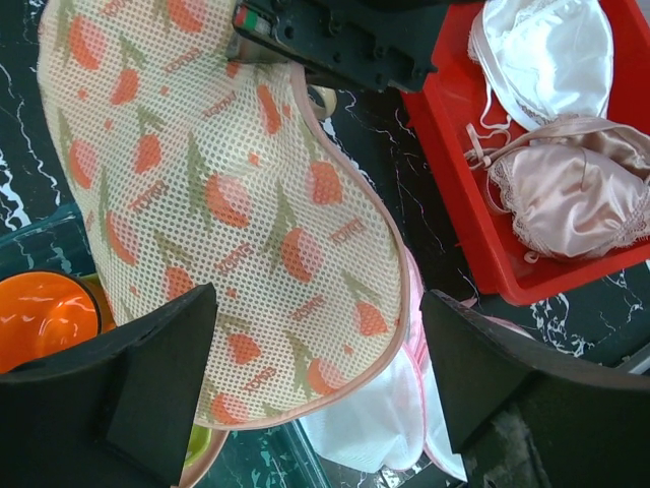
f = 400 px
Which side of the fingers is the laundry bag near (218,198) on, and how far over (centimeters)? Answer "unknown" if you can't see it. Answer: left 5.1 centimeters
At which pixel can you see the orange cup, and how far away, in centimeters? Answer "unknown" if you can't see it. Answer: (41,315), 32.7 centimeters
